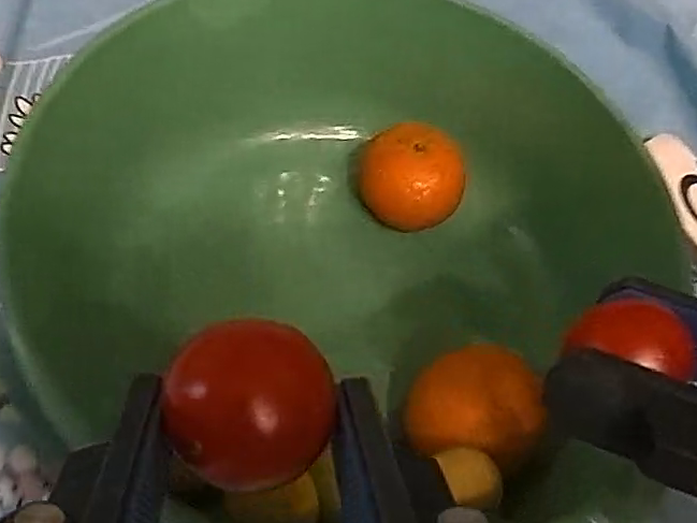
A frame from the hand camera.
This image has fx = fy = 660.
Q: Which of the red tomato at (247, 394) or the yellow-green fruit at (474, 477) could the wrist camera touch with a longer straight move?
A: The yellow-green fruit
Q: Would the red tomato at (247, 394) take up less of the picture if it were relocated to the small orange at (408, 166)'s position?
A: Yes
Q: In image pixel coordinates, with x growing rightward, does the red tomato at (247, 394) have a smaller x value than the small orange at (408, 166)?
A: Yes
Q: Which way, rightward or leftward in the camera's view, must the red tomato at (247, 394) be slid to knock into the yellow-green fruit at (474, 477)?
A: Rightward
Q: Pulling a blind down over this picture from the top, which disappears first: the red tomato at (247, 394) or the small orange at (408, 166)?
A: The small orange
Q: If the camera may only move in a straight line, which of the yellow-green fruit at (474, 477) or the small orange at (408, 166) is the shorter trip to bump?
A: The yellow-green fruit
